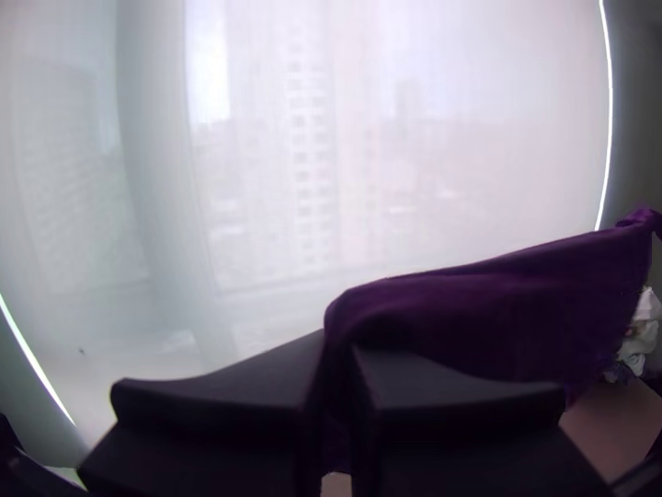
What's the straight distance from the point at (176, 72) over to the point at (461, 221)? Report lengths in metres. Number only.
0.752
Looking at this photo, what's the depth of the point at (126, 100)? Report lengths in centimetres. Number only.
47.2
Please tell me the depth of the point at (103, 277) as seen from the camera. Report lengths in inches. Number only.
22.3
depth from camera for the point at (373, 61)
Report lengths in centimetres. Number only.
56.6
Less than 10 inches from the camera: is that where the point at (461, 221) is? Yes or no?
No.
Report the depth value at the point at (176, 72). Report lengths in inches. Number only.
19.0
